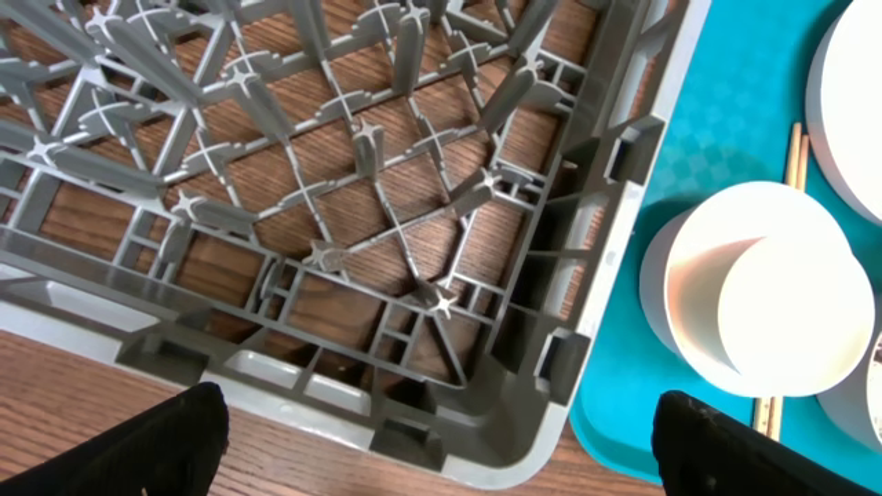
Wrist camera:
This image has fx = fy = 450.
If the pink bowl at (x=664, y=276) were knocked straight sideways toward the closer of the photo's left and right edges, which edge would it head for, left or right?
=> right
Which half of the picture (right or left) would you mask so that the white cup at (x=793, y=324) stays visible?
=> left
